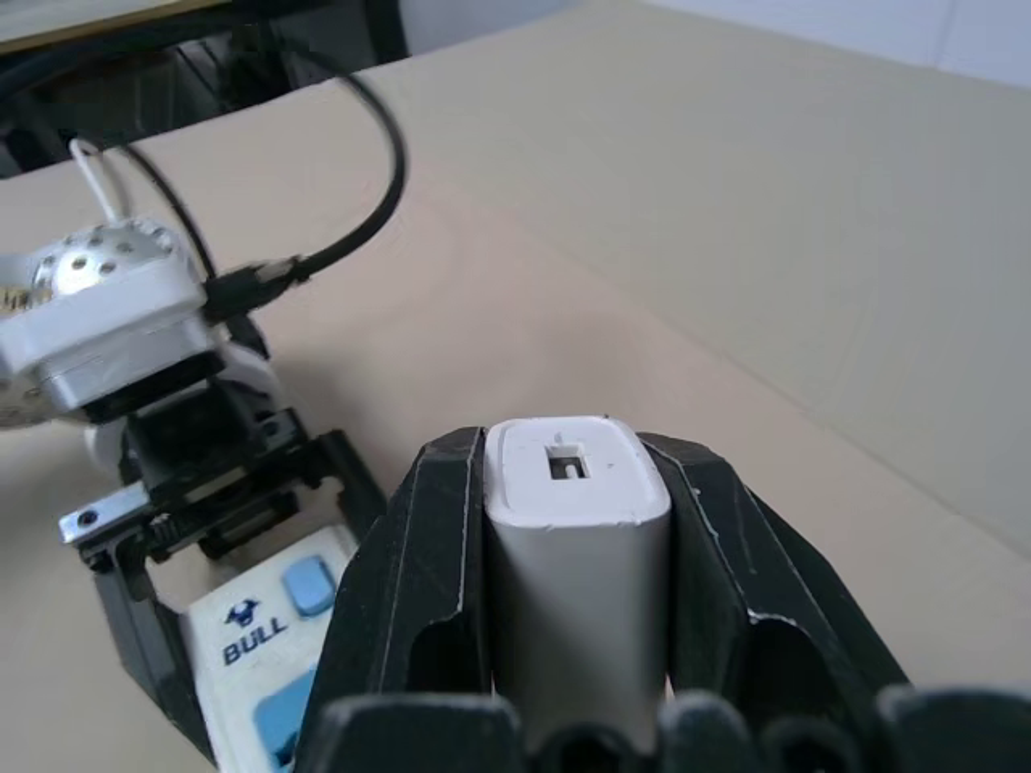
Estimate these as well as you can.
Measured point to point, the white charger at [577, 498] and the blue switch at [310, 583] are 15.5 cm apart.
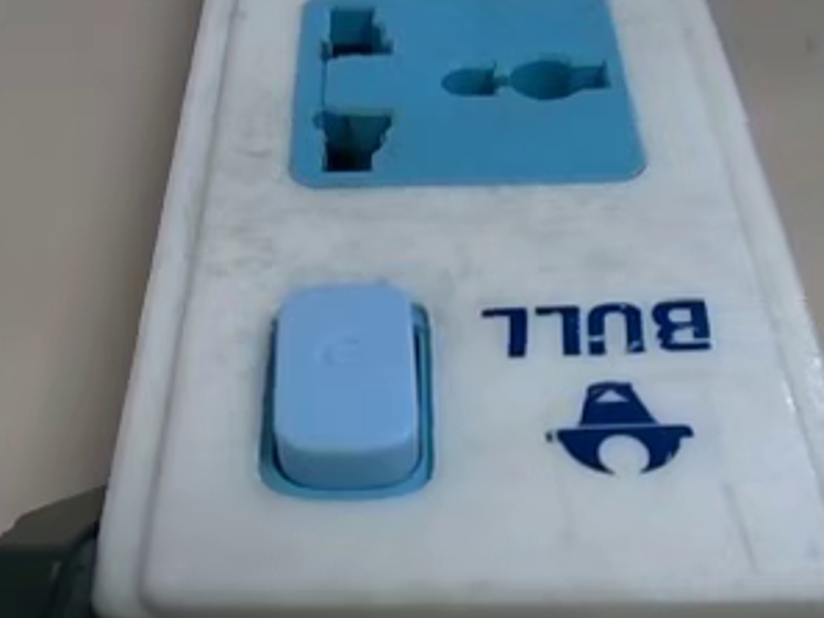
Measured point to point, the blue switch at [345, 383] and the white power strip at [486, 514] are 1.4 cm apart.
